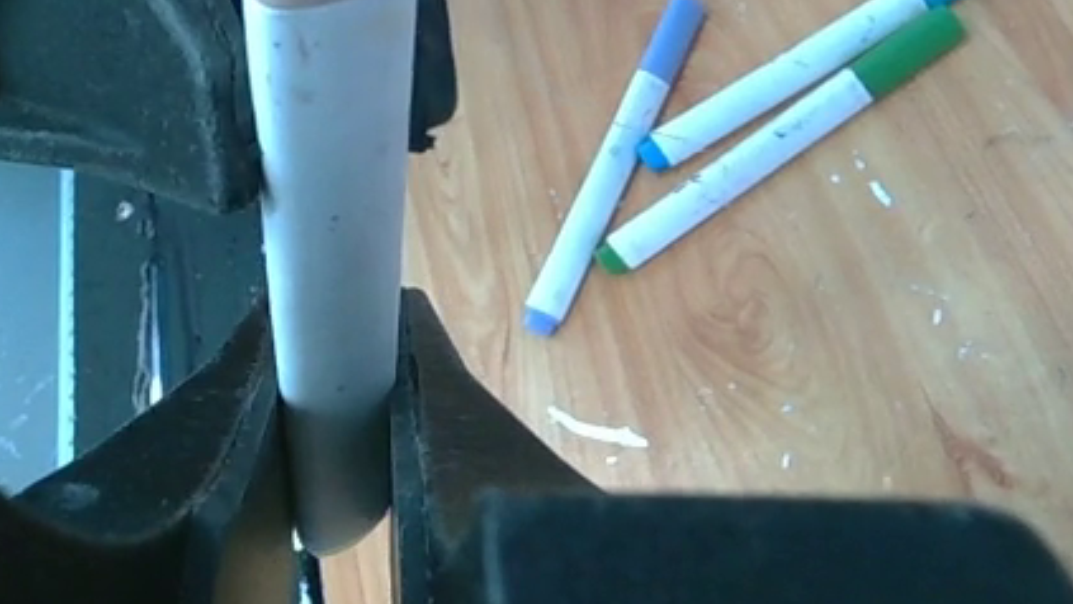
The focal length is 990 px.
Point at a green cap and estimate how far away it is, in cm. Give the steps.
Position in the image: (919, 41)
Opposite edges: (863, 83), (954, 18)
Span in pixels = √((954 − 863)² + (83 − 18)²) = 112 px
True span ≈ 3.0 cm
Depth = focal length × true span ÷ span in pixels = 990 × 3.0 ÷ 112 = 26.5 cm
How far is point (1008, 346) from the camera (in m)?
0.245
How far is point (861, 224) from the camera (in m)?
0.277
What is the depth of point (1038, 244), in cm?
24.9
